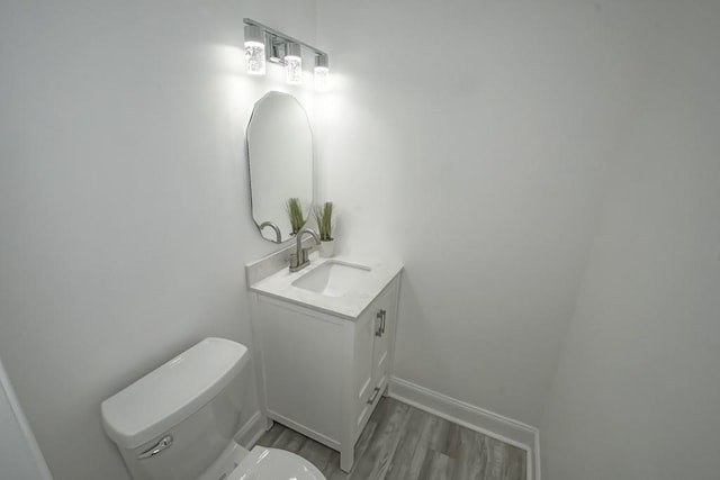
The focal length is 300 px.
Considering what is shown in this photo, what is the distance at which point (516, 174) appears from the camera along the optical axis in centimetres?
138

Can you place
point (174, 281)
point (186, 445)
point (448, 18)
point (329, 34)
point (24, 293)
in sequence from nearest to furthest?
point (24, 293)
point (186, 445)
point (174, 281)
point (448, 18)
point (329, 34)

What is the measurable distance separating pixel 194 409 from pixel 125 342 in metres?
0.33

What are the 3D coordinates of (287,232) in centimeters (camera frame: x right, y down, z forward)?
(-40, -4, 166)

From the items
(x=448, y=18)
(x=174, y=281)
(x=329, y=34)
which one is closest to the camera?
(x=174, y=281)

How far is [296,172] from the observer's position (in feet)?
5.45

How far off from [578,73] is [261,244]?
1.57 meters

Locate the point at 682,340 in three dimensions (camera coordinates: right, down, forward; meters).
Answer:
(0.67, 0.21, 0.62)

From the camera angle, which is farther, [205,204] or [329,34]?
[329,34]

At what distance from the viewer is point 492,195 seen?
4.75ft

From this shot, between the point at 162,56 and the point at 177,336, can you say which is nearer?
the point at 162,56

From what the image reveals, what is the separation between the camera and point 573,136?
1253 millimetres

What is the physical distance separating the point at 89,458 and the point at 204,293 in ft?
1.93

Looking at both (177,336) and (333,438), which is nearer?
(177,336)

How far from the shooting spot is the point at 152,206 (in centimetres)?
101

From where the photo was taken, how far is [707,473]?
50 centimetres

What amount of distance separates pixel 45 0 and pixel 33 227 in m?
0.55

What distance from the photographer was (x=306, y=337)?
4.49 ft

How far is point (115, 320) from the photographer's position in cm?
96

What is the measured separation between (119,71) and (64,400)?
0.97m

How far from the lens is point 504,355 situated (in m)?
1.62

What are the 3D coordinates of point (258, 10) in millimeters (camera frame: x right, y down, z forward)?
(-434, -978, 1271)

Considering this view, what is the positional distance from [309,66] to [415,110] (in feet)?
2.10
